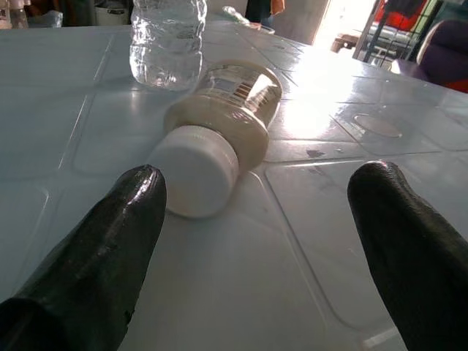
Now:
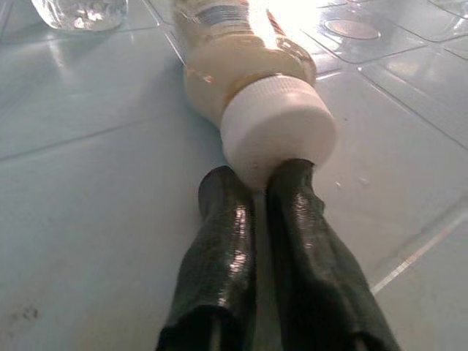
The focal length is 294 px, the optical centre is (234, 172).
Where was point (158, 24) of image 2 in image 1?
hidden
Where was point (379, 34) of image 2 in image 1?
[400, 135]
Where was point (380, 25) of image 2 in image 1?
[402, 127]
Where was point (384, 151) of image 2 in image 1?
hidden
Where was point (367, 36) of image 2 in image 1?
[389, 134]
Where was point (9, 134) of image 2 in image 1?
[100, 156]
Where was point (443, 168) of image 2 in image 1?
hidden
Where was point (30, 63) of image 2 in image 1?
[118, 105]
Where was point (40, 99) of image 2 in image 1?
[124, 135]
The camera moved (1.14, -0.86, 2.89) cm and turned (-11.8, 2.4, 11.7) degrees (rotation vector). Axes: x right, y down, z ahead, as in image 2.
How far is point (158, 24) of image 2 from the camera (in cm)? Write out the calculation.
Same point in image 1: hidden, so can't triangulate
Depth by eye ≈ 22.0 cm
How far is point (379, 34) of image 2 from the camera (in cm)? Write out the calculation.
Same point in image 1: (400, 135)
Lens distortion: small
Corrected for the turn = (400, 135) rotated by (11.8, -2.4, -11.7) degrees = (376, 39)
Disparity in y = 39 - 34 = 5 px, too small to triangulate
Depth by eye ≈ 24.9 cm
